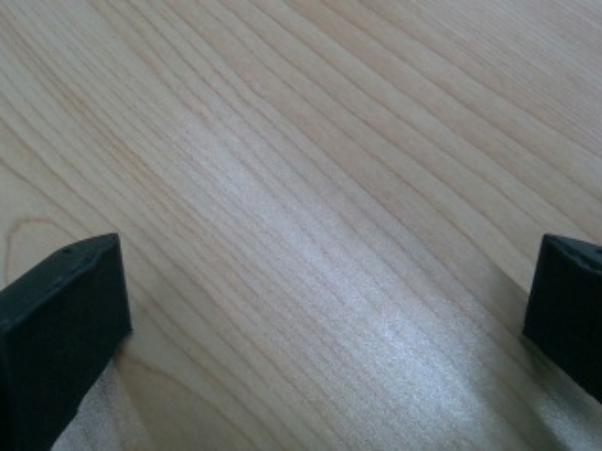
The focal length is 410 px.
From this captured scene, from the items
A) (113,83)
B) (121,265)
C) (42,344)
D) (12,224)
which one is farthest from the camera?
(113,83)

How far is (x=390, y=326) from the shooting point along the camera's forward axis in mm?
97

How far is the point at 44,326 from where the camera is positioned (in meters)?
0.059

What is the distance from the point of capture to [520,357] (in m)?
0.094

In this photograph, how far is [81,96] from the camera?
4.97 inches

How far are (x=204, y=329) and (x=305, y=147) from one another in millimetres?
58

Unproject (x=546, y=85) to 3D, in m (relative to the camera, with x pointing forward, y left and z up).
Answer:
(0.132, -0.078, 0.045)

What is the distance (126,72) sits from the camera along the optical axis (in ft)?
0.431

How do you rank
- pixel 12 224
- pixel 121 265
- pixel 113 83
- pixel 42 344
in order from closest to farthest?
pixel 42 344 < pixel 121 265 < pixel 12 224 < pixel 113 83

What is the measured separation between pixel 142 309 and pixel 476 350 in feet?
0.259

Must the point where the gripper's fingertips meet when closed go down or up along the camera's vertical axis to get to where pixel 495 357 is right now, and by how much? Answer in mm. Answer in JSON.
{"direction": "down", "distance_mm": 24}

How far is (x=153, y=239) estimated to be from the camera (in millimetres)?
105

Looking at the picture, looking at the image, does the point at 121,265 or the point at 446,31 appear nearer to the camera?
the point at 121,265

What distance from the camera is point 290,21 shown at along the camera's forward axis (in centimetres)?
14.3

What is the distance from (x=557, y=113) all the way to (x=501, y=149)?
2.5 cm

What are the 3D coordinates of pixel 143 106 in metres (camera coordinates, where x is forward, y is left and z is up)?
(0.125, 0.049, 0.037)

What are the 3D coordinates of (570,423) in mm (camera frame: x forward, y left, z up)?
(89, -58, -42)

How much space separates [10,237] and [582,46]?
18.7 centimetres

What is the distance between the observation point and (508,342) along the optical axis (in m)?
0.096

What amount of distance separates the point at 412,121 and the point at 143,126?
81mm

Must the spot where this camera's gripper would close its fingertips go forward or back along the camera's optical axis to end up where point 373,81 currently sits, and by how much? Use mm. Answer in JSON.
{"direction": "forward", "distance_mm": 19}

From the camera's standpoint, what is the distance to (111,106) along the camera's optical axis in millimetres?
125

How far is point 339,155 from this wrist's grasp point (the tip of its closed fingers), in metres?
0.028

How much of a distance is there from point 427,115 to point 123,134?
92mm

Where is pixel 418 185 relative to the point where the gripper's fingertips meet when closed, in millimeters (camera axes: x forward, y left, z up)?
(2, -27, 18)

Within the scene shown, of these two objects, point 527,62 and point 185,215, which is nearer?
point 185,215

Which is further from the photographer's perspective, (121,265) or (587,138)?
(587,138)
